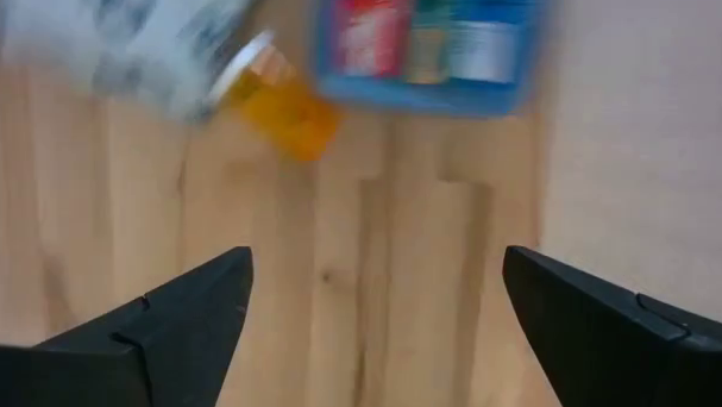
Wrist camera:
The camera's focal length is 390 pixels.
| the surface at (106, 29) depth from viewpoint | 19 centimetres |
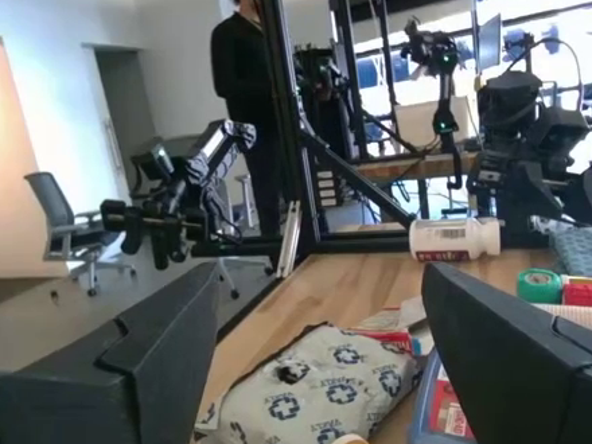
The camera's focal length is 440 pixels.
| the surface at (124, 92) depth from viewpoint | 450 centimetres |
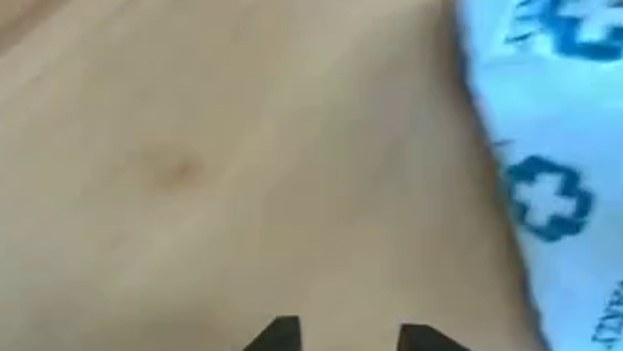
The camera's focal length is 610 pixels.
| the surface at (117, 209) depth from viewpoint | 11 centimetres |
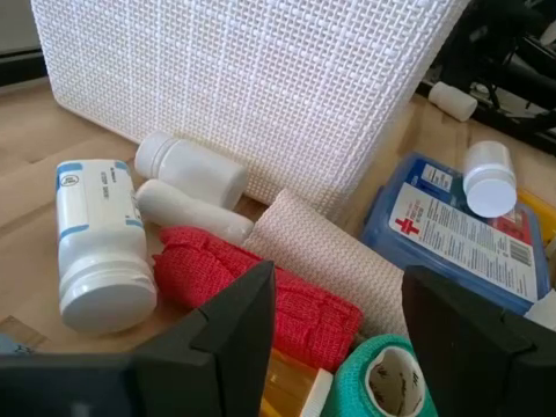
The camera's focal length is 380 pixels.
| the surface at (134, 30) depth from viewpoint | 27 centimetres |
